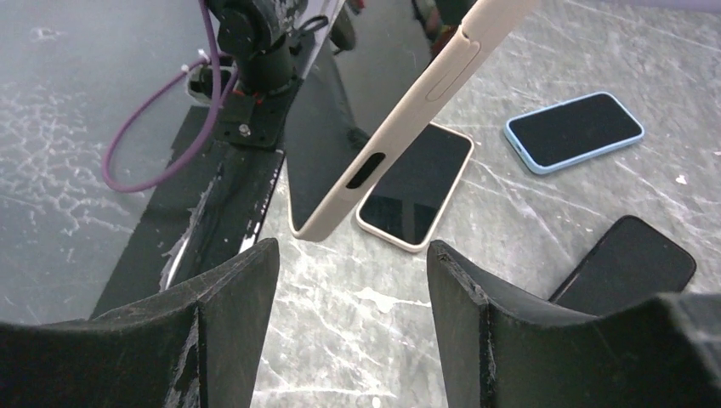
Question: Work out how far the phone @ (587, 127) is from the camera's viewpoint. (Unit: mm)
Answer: 418 millimeters

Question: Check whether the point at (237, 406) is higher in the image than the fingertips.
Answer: no

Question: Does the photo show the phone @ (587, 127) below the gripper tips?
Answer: no

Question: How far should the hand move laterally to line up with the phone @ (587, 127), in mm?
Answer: right 256 millimeters

